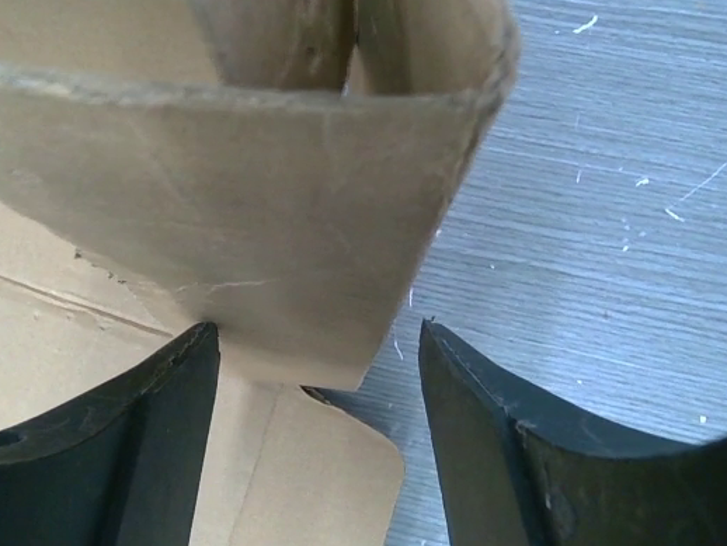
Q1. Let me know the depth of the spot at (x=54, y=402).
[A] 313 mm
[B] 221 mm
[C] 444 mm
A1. B

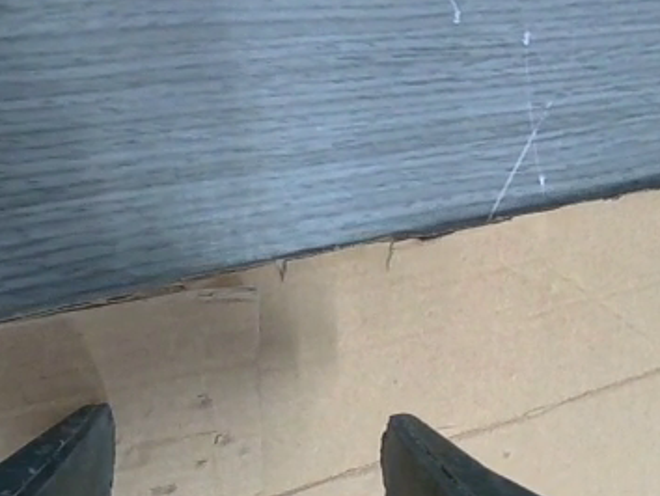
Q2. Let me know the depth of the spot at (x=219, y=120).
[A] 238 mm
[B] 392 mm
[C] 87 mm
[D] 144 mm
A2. D

